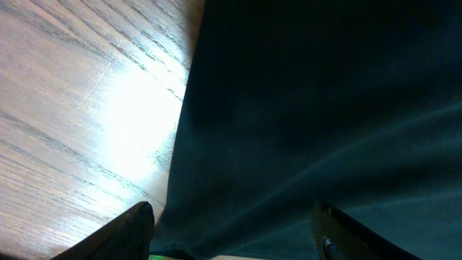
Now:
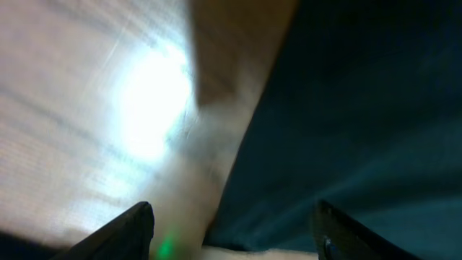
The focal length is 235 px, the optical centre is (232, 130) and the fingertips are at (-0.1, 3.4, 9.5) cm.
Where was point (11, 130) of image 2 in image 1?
[0, 148]
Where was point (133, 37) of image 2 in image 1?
[124, 60]
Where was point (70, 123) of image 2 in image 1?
[59, 142]
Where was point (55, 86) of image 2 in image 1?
[46, 106]
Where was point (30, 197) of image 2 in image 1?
[17, 214]
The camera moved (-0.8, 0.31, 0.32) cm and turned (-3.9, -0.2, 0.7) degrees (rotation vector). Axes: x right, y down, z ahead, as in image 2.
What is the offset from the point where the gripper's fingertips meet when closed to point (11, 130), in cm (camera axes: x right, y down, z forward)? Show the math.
Same point in image 1: (0, 148)
Lens distortion: small
With the camera's turn undone = (0, 148) rotated by (3.9, 0.2, -0.7) degrees = (3, 135)
Shift in x = 3 - 11 = -8 px, too small to triangulate
Estimated depth ≈ 14.0 cm
Right of the camera = (x - centre x) * depth / focal length = (11 - 232) * 14.0 / 235 = -13.2 cm
Down from the camera = (y - centre y) * depth / focal length = (130 - 130) * 14.0 / 235 = 0.0 cm
From the fingertips = (right, down, depth) - fingertips = (-13.2, 0.0, 14.0) - (-0.1, 3.4, 9.5) = (-13.1, -3.4, 4.5) cm
Is that point where the fingertips would close? no
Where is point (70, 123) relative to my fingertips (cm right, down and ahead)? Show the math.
Same point in image 1: (59, 142)
Lens distortion: small
With the camera's turn undone = (59, 142) rotated by (3.9, 0.2, -0.7) degrees = (61, 128)
Shift in x = 61 - 70 = -9 px, too small to triangulate
Estimated depth ≈ 13.9 cm
Right of the camera = (x - centre x) * depth / focal length = (70 - 232) * 13.9 / 235 = -9.6 cm
Down from the camera = (y - centre y) * depth / focal length = (123 - 130) * 13.9 / 235 = -0.4 cm
From the fingertips = (right, down, depth) - fingertips = (-9.6, -0.4, 13.9) - (-0.1, 3.4, 9.5) = (-9.5, -3.8, 4.4) cm
Is that point where the fingertips would close? no
